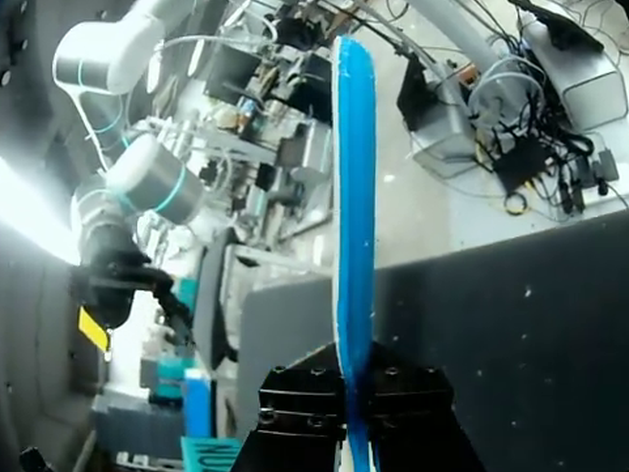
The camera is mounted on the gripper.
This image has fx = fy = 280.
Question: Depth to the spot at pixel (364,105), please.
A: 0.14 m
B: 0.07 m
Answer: B

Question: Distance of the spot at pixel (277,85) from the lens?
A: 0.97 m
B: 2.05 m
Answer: B

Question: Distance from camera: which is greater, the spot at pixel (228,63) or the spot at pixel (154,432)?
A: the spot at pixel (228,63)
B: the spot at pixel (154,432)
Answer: A

